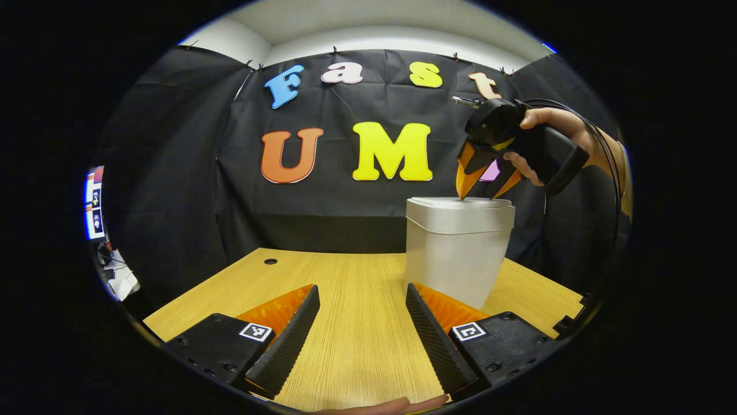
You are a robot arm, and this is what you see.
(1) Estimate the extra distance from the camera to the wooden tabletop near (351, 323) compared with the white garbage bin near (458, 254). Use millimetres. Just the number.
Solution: 41
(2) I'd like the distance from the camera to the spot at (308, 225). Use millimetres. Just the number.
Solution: 732
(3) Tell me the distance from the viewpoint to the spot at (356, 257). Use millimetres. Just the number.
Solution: 688
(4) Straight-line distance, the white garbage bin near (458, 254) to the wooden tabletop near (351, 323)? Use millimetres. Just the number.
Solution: 249
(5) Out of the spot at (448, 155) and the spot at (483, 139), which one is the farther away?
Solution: spot at (448, 155)
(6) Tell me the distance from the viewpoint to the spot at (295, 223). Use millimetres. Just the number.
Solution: 727
